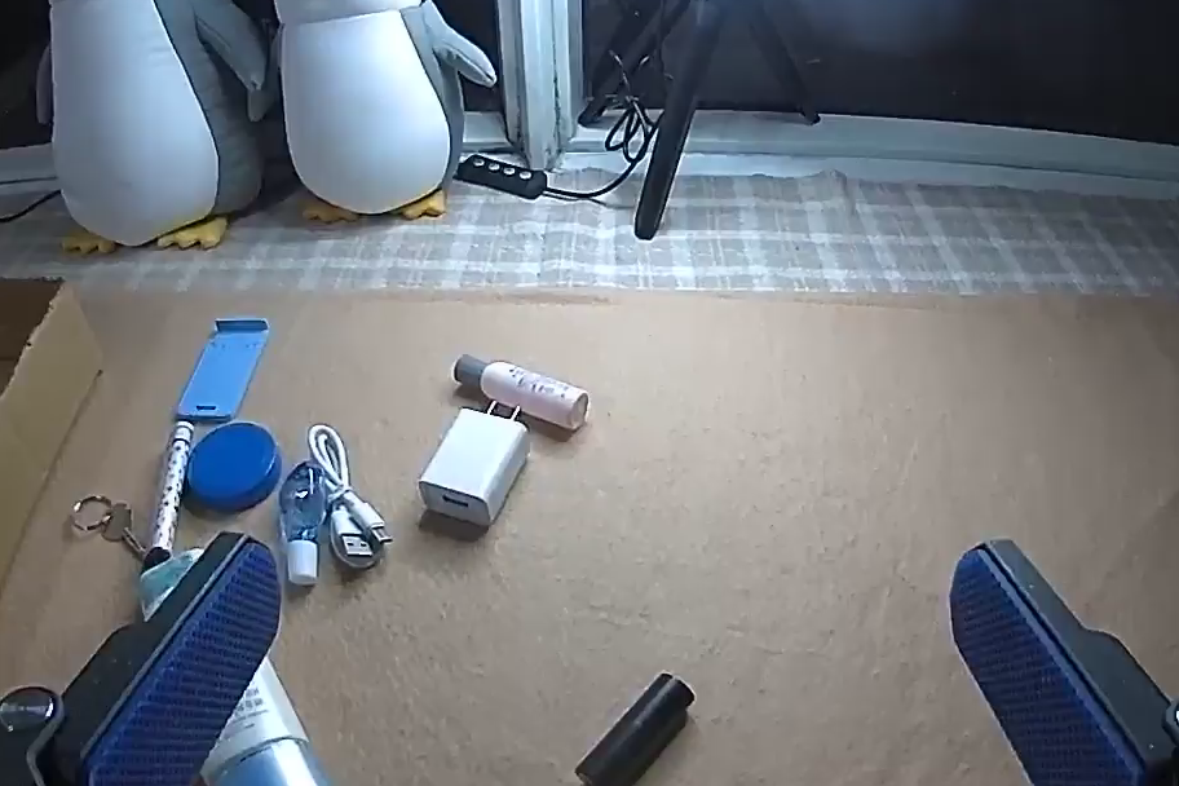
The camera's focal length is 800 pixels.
Turn the image a quarter turn anticlockwise: which of the white charger or the black cylinder seen at (654, 716) is then nearer the left-hand edge?
[1] the black cylinder [2] the white charger
2

When a scanner sweeps this picture from top to bottom, does it reach the white charger later than the black cylinder seen at (654, 716)?
[1] yes [2] no
2

